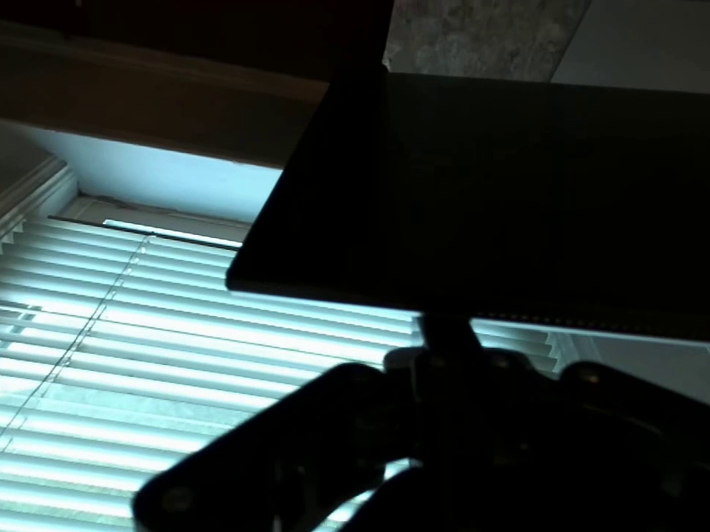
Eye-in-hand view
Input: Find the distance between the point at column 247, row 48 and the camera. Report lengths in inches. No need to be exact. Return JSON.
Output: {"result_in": 43}
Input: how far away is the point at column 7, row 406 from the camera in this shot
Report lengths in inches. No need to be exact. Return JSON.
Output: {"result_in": 16}
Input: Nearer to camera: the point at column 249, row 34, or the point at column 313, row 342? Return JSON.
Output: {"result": "point at column 313, row 342"}
